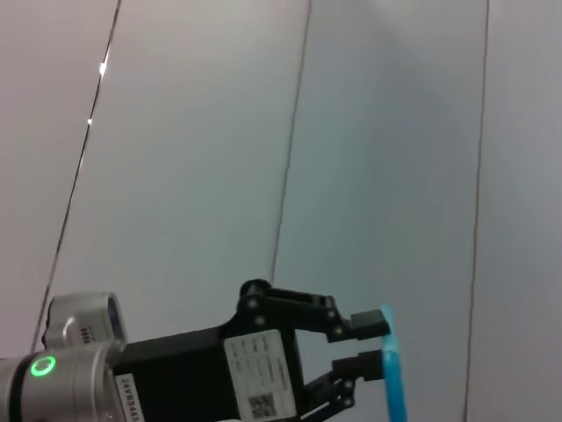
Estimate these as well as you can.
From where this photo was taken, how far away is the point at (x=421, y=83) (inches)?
~31.2 in
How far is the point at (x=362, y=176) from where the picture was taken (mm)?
~846 mm
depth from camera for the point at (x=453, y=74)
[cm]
~74.9 cm
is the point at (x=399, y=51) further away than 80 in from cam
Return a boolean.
false
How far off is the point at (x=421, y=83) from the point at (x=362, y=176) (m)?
~0.164 m
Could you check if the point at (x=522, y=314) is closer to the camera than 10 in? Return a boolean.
false
